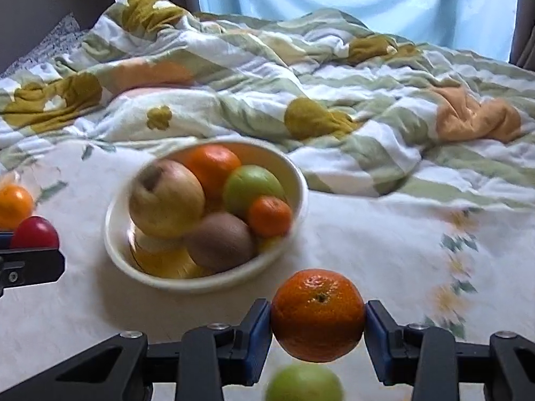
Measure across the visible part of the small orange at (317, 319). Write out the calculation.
True size ≈ 3.2 cm
Edge pixels: (317, 269), (317, 362)
Apparent size = 362 - 269 = 93 px
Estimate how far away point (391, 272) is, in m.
0.330
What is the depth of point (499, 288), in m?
0.306
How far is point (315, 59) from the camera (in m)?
1.045
